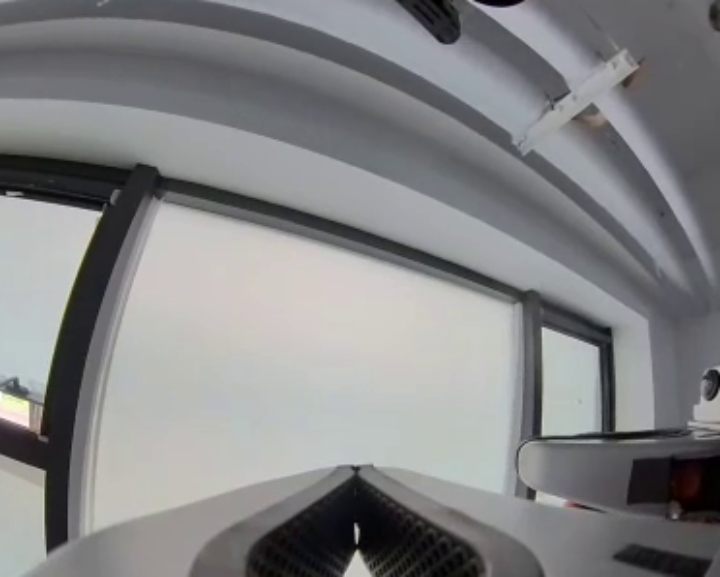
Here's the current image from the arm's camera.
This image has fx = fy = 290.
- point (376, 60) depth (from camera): 27.7 inches
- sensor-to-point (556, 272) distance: 43.0 inches
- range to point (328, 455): 32.7 inches
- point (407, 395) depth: 39.4 inches
